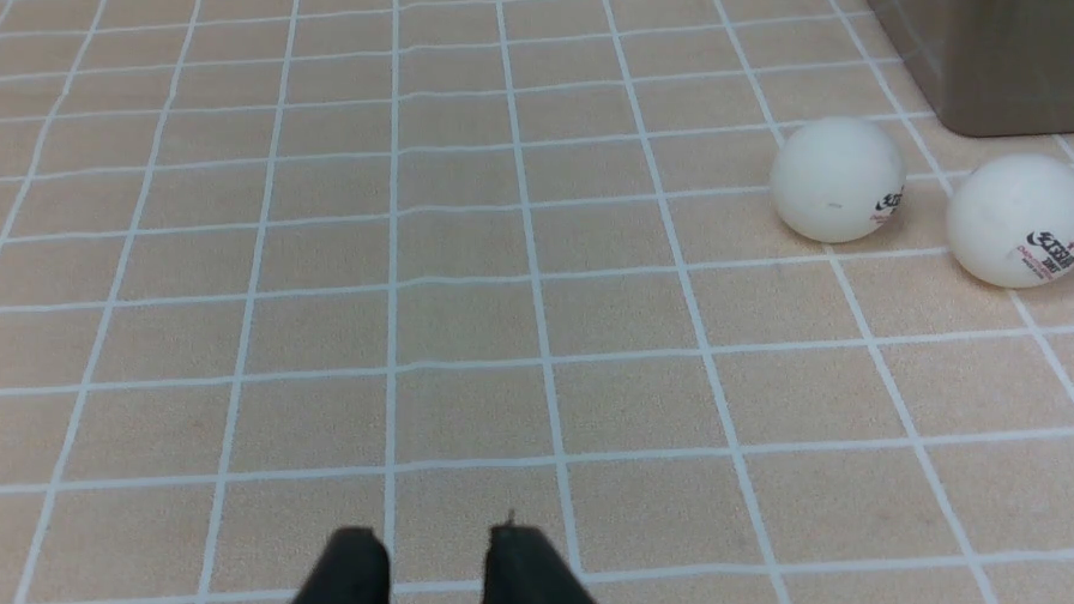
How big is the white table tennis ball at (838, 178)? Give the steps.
Actual size ≈ 4.0 cm
Endpoints: (838, 116), (838, 242)
Size in pixels = 242 - 116 = 126 px
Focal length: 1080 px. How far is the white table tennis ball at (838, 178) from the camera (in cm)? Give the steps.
Depth = focal length · actual size / size in pixels = 1080 · 4.0 / 126 = 34.3 cm
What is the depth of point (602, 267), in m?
0.359
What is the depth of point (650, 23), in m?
0.475
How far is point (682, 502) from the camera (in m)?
0.287
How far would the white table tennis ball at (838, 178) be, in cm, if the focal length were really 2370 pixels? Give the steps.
Depth = focal length · actual size / size in pixels = 2370 · 4.0 / 126 = 75.2 cm
